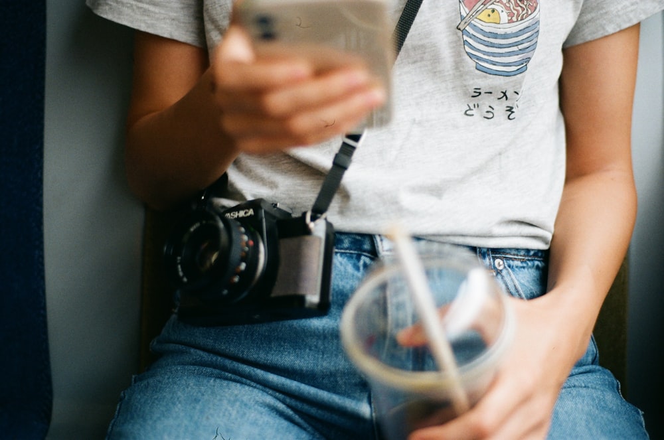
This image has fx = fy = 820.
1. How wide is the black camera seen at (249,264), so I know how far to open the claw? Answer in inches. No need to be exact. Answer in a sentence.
That'd be about 5 in.
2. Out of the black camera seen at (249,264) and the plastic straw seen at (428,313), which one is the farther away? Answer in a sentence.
That would be the black camera.
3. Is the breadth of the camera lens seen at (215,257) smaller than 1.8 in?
no
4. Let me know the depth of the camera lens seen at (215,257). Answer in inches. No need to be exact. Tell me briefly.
About 23 in from the camera.
